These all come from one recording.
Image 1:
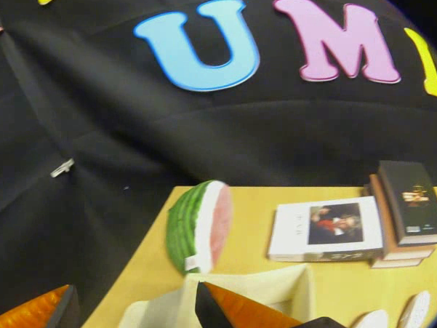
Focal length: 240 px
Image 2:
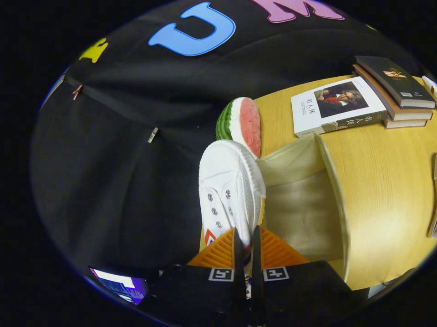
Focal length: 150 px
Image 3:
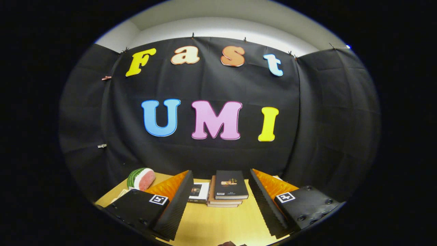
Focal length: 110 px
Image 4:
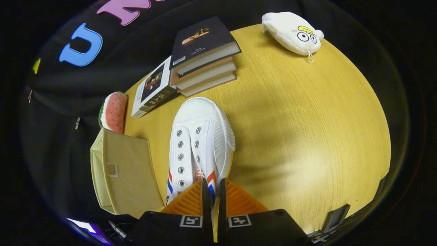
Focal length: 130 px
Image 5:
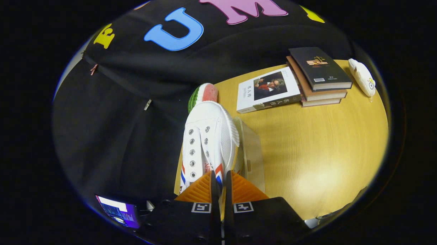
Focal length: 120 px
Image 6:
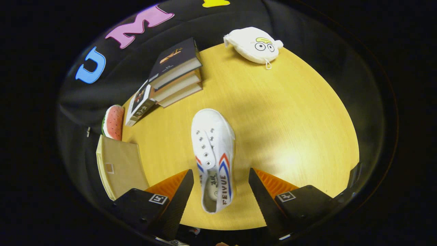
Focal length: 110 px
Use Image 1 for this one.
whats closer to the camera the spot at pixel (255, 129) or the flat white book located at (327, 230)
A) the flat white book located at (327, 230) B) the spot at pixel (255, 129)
A
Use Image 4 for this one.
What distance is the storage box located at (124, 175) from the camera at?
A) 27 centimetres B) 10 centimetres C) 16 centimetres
A
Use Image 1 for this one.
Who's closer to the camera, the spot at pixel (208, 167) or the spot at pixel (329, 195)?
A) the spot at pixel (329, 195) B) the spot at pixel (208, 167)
A
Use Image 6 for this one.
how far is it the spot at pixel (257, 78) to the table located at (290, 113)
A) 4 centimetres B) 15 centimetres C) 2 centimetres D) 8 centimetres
B
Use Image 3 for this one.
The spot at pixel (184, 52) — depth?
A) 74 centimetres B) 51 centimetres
A
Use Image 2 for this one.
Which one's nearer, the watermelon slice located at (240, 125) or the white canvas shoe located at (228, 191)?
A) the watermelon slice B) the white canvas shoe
B
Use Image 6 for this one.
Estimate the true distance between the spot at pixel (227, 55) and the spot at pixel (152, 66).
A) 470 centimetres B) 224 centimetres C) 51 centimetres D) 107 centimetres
C
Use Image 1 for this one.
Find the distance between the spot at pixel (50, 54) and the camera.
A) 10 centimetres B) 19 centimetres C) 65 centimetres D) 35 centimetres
C
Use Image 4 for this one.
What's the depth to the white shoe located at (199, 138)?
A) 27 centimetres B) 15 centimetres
B
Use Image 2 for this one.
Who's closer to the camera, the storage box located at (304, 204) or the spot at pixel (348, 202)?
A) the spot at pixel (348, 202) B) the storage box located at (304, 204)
A
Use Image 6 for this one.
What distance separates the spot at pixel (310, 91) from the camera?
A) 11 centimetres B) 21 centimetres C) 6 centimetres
B
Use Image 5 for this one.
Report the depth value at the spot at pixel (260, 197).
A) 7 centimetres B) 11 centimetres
A
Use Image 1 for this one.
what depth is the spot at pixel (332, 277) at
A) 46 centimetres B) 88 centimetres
A
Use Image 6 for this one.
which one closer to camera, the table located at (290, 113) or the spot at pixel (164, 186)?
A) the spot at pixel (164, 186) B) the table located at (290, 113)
A
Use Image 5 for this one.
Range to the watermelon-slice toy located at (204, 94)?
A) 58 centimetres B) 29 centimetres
A
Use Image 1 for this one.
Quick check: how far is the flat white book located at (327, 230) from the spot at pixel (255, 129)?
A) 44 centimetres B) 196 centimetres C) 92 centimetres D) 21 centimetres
A
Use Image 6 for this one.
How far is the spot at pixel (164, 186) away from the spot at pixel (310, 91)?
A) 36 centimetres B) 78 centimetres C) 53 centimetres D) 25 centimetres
A
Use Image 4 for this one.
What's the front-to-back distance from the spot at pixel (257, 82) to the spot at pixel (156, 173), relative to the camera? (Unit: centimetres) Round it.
6 centimetres
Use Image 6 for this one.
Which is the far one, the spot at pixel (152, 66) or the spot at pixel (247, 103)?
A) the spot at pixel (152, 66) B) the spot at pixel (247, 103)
A
